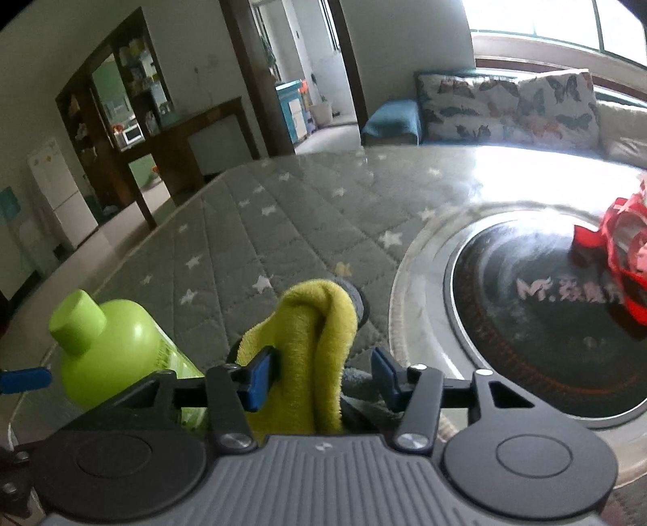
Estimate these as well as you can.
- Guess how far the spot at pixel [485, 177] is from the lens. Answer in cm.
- around 34.6 centimetres
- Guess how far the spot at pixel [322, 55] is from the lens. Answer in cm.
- around 335.4 centimetres
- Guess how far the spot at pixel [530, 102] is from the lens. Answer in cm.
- around 113.3 centimetres
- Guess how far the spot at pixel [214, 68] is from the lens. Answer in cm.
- around 181.2 centimetres
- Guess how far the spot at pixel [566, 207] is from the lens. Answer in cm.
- around 26.3 centimetres
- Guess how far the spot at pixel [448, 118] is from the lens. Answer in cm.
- around 134.1 centimetres
